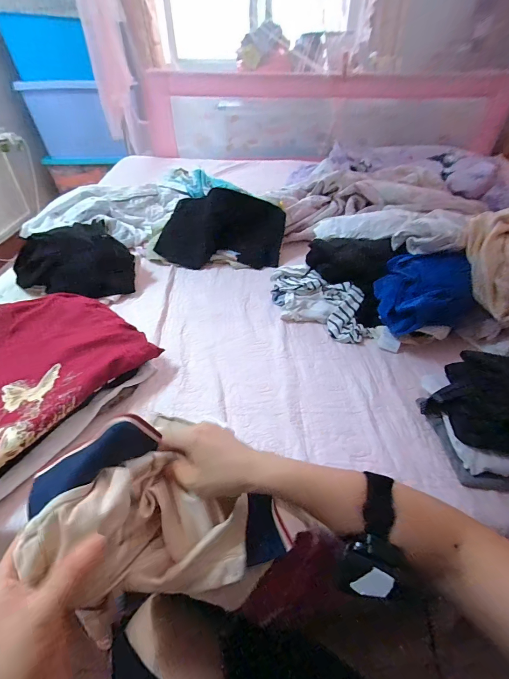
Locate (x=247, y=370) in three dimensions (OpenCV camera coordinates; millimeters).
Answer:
(-13, 56, 600)

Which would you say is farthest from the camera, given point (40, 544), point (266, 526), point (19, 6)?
point (19, 6)

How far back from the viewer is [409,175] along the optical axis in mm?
1271

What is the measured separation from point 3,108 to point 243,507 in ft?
9.251

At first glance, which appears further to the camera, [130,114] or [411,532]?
[130,114]

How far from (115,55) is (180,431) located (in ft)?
6.254

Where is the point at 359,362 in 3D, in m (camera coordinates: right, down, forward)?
(0.205, 0.044, 0.635)

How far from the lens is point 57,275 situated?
2.244 feet

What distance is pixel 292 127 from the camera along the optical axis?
1791 millimetres

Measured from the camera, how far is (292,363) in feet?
2.033

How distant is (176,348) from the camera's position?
2.080ft

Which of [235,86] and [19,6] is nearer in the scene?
[235,86]

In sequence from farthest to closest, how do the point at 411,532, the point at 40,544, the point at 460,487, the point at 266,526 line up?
the point at 460,487
the point at 266,526
the point at 411,532
the point at 40,544

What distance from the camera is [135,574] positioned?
0.281 meters

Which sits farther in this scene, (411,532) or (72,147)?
(72,147)

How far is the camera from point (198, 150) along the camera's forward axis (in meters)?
1.822

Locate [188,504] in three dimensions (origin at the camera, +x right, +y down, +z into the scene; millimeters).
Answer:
(-67, 168, 331)

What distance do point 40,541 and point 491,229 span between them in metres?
0.830

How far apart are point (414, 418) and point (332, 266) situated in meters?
0.393

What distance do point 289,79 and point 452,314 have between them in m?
1.609

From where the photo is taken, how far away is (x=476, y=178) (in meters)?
1.290

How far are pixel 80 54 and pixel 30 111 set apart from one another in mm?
473

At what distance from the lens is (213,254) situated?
0.916 meters
